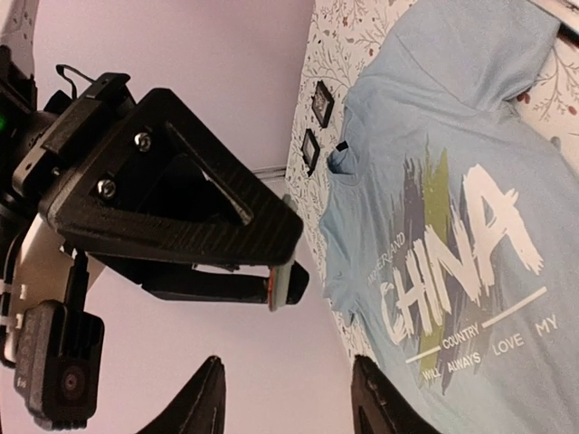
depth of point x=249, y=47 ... 638 millimeters
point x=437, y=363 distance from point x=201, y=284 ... 362 millimeters
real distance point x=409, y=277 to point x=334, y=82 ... 357 millimeters
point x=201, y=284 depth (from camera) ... 132 millimeters
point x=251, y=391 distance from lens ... 621 millimeters
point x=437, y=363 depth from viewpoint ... 346 millimeters
